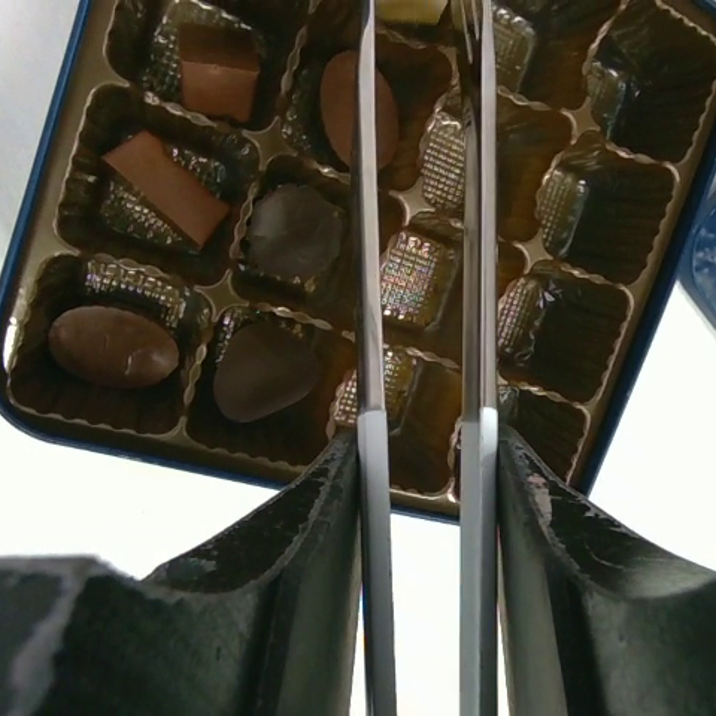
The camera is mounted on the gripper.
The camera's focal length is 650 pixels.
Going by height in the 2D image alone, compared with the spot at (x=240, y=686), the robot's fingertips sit higher.
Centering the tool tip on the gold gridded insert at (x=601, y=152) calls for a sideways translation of 2.3 inches right.
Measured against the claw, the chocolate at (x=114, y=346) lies left.
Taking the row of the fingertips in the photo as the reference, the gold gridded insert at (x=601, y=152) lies above it.
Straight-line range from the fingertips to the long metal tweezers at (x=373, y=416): 1.1 inches.
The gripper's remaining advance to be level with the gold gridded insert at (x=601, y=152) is 4.5 inches.
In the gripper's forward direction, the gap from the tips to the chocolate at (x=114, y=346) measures 1.7 inches.
